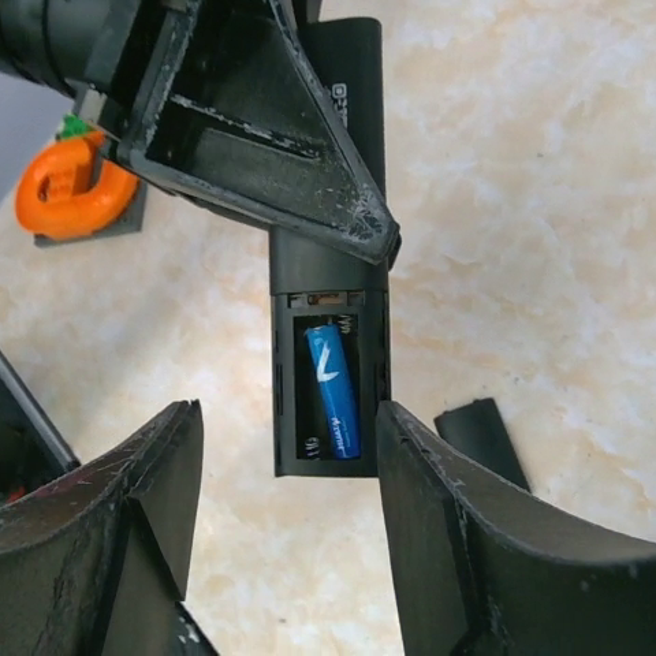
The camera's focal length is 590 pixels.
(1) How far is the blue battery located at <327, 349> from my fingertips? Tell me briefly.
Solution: Straight-line range from the fingertips to the blue battery located at <327, 349>: 1.7in.
